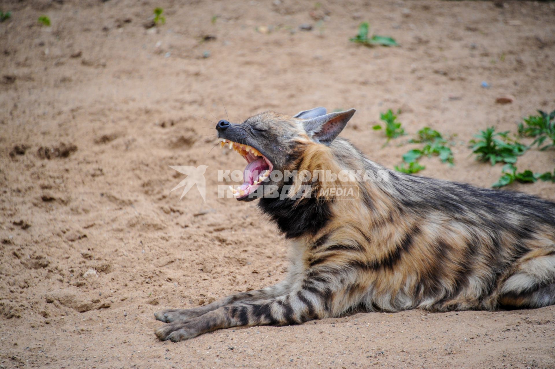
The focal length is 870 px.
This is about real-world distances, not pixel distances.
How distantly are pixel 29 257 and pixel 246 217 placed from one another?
2.66 metres

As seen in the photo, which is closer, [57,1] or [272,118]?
[272,118]

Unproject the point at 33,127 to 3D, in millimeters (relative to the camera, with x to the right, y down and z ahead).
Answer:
(-3159, -741, 11227)

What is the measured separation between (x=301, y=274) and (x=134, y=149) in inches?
185

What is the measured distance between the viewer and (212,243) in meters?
8.81

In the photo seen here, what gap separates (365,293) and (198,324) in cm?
143

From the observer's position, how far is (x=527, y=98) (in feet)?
41.7

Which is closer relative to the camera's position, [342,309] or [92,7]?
[342,309]

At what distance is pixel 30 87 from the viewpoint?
12.8m

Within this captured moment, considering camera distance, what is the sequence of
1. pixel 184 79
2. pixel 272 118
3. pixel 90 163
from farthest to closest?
pixel 184 79
pixel 90 163
pixel 272 118

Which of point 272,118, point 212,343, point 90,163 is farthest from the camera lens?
point 90,163

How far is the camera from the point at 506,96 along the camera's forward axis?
12.7 meters

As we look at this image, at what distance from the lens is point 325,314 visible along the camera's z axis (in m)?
6.62

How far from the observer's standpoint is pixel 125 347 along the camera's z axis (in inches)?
233

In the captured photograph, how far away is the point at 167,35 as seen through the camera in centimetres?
1549

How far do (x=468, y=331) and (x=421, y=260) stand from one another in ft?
3.32

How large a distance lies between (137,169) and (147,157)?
358mm

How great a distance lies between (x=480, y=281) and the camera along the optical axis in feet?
22.6

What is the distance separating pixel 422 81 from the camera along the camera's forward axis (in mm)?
13914

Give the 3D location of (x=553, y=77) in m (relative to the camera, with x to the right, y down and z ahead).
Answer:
(4.27, -1.65, 13.42)

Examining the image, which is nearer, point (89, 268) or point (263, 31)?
point (89, 268)

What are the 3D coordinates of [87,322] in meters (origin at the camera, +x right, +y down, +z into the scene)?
(-1.46, 1.06, 6.67)

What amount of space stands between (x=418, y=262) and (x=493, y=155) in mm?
4134
